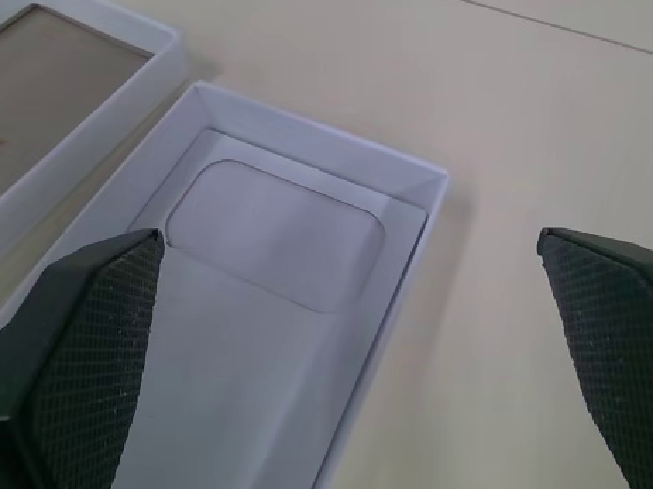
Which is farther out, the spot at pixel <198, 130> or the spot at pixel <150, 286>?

The spot at pixel <198, 130>

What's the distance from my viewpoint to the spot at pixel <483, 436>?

Around 0.160 m

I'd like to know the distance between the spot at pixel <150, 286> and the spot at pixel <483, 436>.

Around 0.108 m

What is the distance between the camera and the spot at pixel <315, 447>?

Around 0.155 m

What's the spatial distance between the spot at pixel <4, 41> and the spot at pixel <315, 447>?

Around 0.228 m

